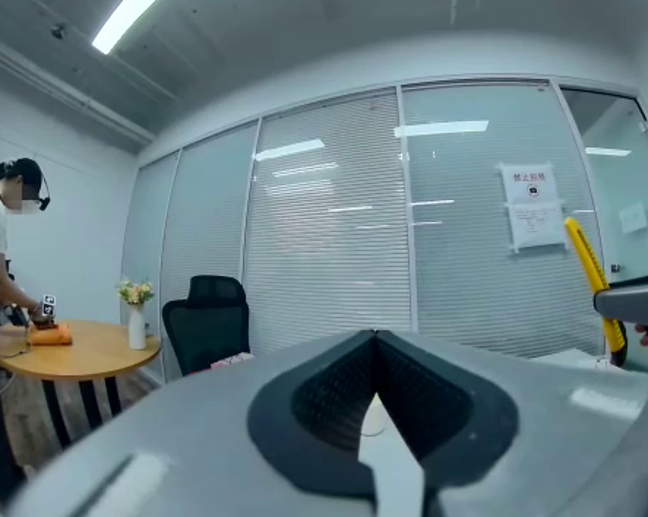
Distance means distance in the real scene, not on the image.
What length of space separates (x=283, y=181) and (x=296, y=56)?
1258 mm

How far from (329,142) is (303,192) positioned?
363 millimetres

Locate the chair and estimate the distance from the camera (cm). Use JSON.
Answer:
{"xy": [214, 310], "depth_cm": 121.5}

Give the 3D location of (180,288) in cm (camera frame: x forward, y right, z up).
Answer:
(176.4, -118.6, -27.1)

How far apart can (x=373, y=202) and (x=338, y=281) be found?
1.537 feet

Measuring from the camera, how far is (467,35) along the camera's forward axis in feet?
2.924

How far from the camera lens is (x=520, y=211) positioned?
818 mm

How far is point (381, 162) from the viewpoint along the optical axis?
1134 millimetres

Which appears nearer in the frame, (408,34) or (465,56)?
(465,56)

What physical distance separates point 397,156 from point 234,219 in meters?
1.170

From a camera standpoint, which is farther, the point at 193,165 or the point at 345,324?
the point at 193,165

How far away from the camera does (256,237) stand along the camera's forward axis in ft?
4.760

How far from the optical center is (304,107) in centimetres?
138.5

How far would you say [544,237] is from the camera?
2.501ft

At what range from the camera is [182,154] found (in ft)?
6.485

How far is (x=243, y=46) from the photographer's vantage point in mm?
1773

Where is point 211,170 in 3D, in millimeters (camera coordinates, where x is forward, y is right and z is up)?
(1729, -973, 706)

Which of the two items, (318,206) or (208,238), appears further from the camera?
(208,238)
